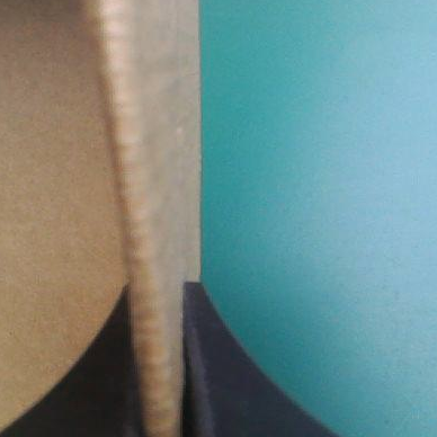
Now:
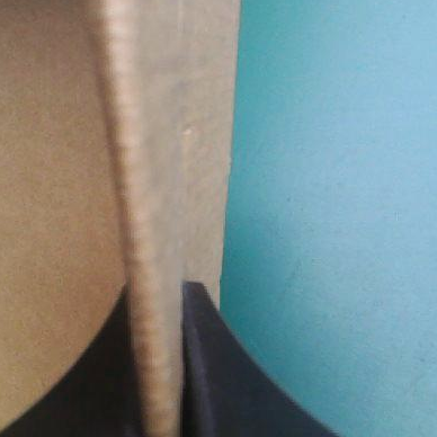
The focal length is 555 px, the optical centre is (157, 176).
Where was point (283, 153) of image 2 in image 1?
[244, 228]
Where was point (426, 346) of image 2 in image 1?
[389, 407]
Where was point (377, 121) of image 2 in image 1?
[327, 191]
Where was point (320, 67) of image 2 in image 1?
[272, 146]
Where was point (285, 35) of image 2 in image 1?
[239, 121]
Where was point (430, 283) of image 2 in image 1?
[388, 343]
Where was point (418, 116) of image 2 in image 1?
[363, 184]
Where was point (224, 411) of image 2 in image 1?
on the gripper
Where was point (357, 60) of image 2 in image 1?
[304, 137]
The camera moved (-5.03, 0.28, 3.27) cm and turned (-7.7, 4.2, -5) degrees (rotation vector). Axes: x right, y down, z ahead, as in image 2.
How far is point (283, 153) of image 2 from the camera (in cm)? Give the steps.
Match in image 1: (244, 228)
Lens distortion: small
Without the rotation = (244, 228) rotated by (7.7, -4.2, 5) degrees = (201, 159)
Parallax in x = 201 - 283 = -82 px
Pixels from centre = 201 - 157 = 44 px
Depth = (focal length * move right - pixels from centre * move ahead) / parallax = (555 * (-5.03) - 44 * 3.27) / (-82) = (-2791.65 - 143.88) / (-82) = -2935.53 / (-82) = 35.8 cm
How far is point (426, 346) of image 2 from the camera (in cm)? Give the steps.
Match in image 1: (389, 407)
Lens distortion: small
Without the rotation = (389, 407) rotated by (7.7, -4.2, 5) degrees = (317, 335)
Parallax in x = 317 - 426 = -109 px
Pixels from centre = 317 - 157 = 160 px
Depth = (focal length * move right - pixels from centre * move ahead) / parallax = (555 * (-5.03) - 160 * 3.27) / (-109) = (-2791.65 - 523.2) / (-109) = -3314.85 / (-109) = 30.4 cm
